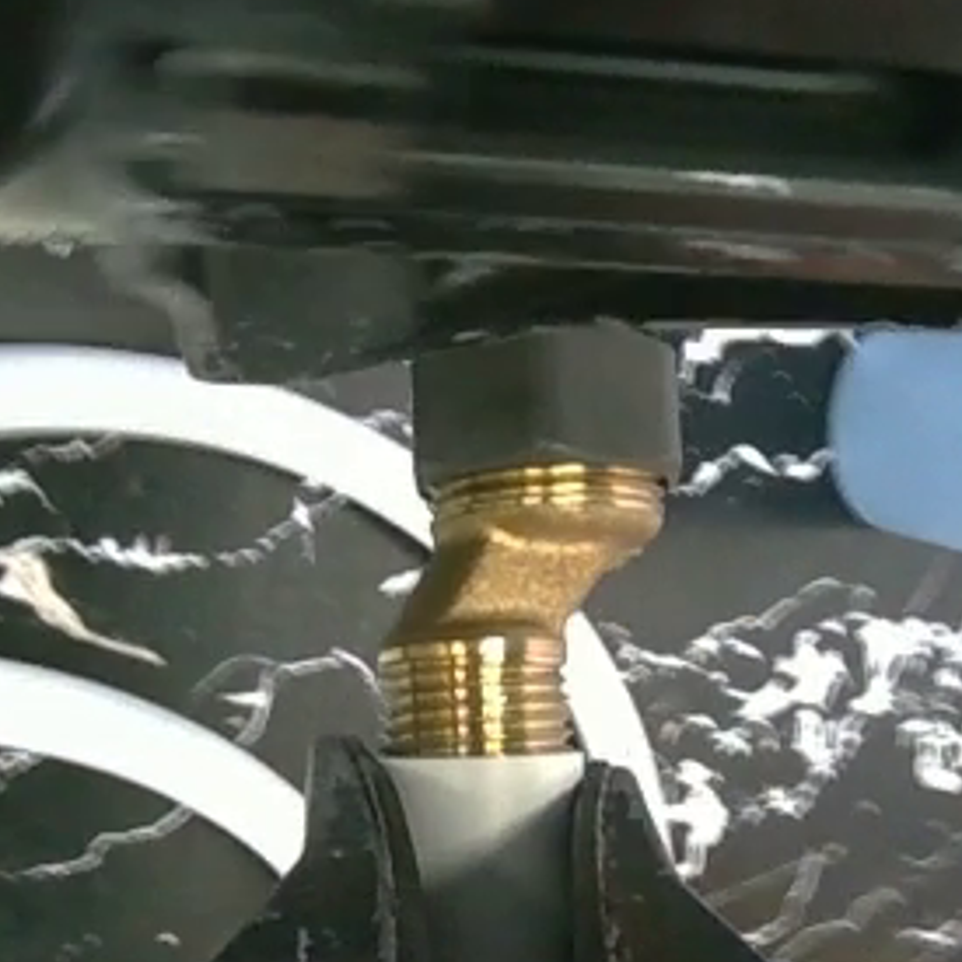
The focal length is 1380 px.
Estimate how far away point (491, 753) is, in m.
0.129
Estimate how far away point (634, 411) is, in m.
0.137
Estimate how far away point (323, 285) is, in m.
0.119
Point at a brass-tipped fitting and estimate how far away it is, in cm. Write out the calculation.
Position in the image: (529, 536)
Edge pixels: (465, 754), (563, 466)
Apparent span = √((563 − 465)² + (754 − 466)²) = 304 px
True span ≈ 2.9 cm
Depth = focal length × true span / apparent span = 1380 × 2.9 / 304 = 13.2 cm
